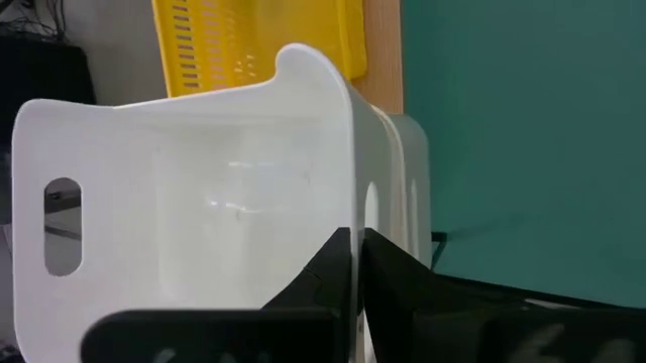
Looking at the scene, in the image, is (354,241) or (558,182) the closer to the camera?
(354,241)

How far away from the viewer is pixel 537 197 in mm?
324

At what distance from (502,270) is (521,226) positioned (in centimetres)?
5.3

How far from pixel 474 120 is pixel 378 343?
1.039ft

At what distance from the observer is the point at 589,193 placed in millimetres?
302

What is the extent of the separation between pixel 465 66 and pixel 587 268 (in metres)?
0.23

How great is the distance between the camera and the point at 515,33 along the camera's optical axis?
31.0cm

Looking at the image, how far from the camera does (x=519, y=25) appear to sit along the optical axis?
12.11 inches

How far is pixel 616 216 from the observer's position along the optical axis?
29.4cm

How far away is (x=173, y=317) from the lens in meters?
0.03

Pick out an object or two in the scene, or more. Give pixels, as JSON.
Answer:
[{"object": "rounded white plastic basket", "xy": [202, 202]}]

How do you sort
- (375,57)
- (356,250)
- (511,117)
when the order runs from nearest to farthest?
(356,250) → (375,57) → (511,117)

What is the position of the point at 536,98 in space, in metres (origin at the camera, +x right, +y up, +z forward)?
(0.202, 0.083, 0.310)

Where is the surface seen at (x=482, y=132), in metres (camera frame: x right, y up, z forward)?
(0.164, 0.054, 0.340)

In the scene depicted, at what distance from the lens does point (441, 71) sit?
1.146 ft

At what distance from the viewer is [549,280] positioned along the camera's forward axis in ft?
1.08

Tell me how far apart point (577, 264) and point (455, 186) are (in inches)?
5.32

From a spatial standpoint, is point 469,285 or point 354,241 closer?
point 354,241
